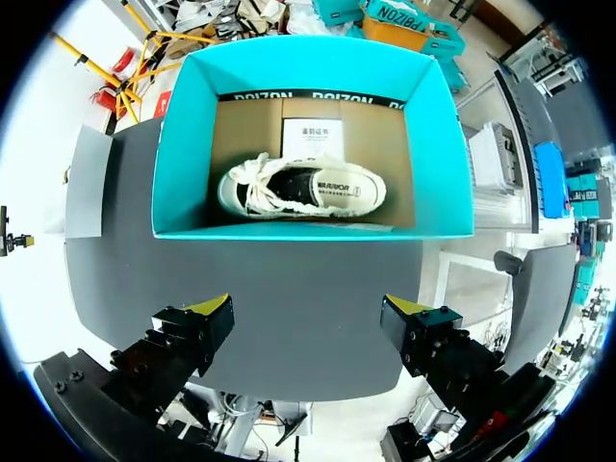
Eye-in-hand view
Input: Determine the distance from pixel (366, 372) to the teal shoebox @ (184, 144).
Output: Best guess: 559 mm.
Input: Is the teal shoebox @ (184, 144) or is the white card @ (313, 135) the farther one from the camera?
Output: The white card is the farther one.
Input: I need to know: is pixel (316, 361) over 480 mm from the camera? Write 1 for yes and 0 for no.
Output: 0
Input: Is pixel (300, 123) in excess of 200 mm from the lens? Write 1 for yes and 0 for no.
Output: 1
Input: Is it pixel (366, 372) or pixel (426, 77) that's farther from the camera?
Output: Pixel (366, 372) is the more distant one.
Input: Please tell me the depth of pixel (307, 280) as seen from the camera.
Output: About 351 mm.
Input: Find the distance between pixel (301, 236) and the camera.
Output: 196 mm.
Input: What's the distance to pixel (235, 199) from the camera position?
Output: The camera is 288 mm from pixel (235, 199).
